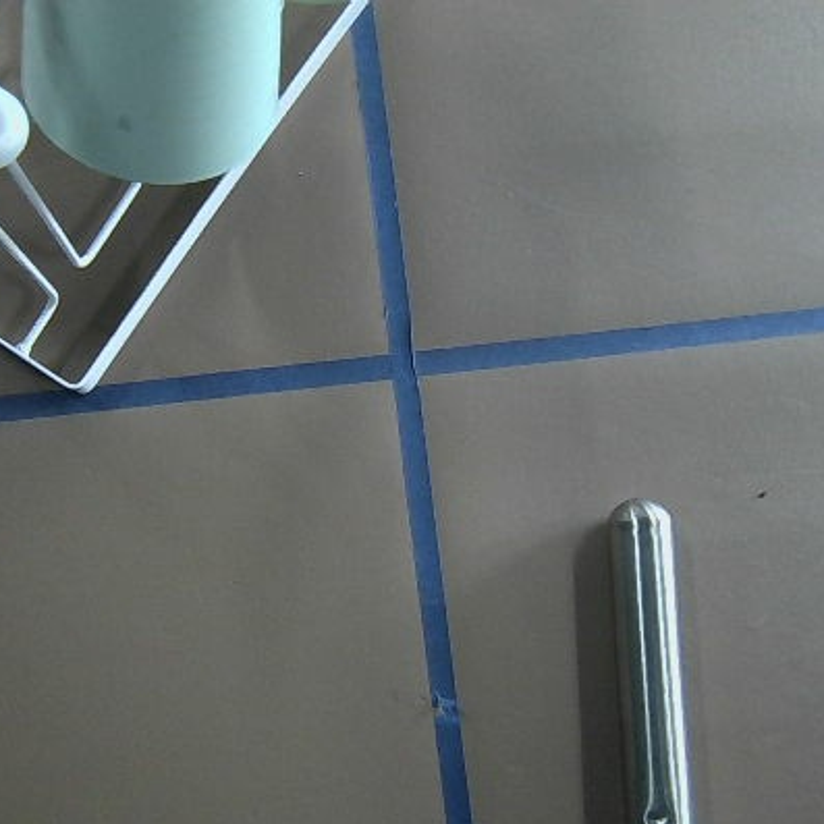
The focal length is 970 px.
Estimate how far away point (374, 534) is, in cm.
37.2
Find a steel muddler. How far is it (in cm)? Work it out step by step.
Pixel: (656, 771)
Endpoints: (628, 750), (688, 747)
Size in pixels = √((688 - 628)² + (750 - 747)²) = 60 px
Real size ≈ 2.2 cm
Depth = focal length · real size / size in pixels = 970 · 2.2 / 60 = 35.6 cm
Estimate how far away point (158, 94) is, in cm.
25.5
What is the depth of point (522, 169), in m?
0.381
